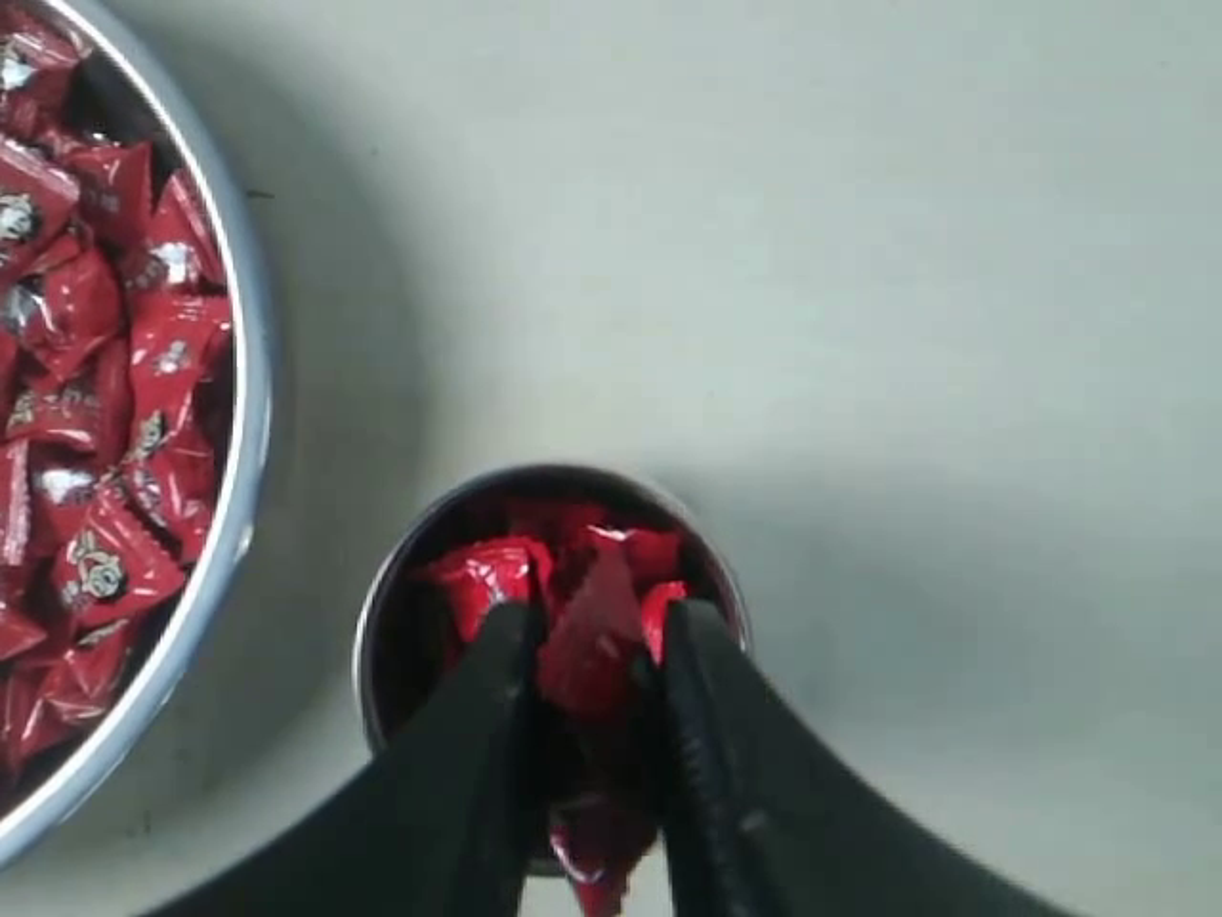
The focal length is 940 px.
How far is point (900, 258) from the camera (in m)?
0.243
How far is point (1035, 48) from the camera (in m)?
0.250
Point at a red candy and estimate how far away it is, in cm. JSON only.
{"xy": [111, 574], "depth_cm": 21.1}
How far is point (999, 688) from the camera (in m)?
0.230
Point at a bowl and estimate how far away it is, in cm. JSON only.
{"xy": [142, 104], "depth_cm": 21.5}
